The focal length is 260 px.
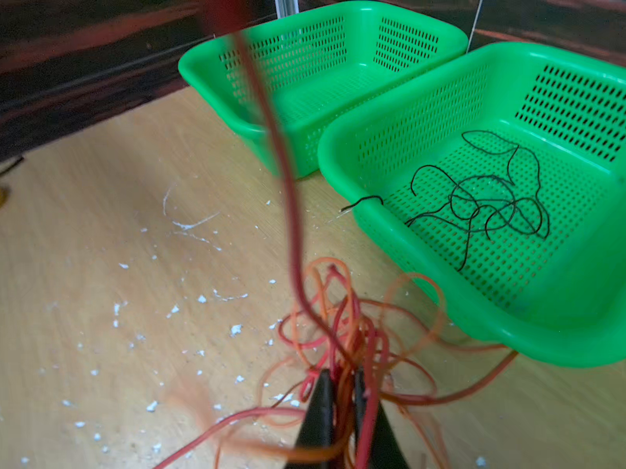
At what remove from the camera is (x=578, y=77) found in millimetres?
294

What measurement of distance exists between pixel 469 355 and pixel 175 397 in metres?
0.25

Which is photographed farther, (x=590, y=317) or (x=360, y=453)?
(x=590, y=317)

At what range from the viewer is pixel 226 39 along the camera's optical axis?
41.3cm

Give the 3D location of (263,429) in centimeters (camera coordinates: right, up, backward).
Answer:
(-3.6, -14.0, -20.8)

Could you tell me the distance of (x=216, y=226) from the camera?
1.088 feet

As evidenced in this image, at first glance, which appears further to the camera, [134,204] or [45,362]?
[134,204]

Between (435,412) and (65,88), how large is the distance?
2.344 ft

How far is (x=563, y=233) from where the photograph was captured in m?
0.26

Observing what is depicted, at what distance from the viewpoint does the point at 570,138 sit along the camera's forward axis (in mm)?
319

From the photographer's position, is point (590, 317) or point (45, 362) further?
point (45, 362)

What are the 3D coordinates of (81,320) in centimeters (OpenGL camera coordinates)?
(-22.2, -7.8, -28.2)

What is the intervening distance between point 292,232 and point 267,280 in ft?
0.19

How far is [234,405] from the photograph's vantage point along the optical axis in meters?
0.22

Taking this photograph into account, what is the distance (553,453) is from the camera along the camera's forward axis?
0.562ft

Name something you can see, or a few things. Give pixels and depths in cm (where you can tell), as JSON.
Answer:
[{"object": "orange cable", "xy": [440, 302]}, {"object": "crumb-strewn table", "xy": [80, 284], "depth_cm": 30.7}, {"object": "black cable", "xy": [471, 211]}]

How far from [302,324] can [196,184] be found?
0.799 feet

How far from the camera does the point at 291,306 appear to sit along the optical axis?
261mm
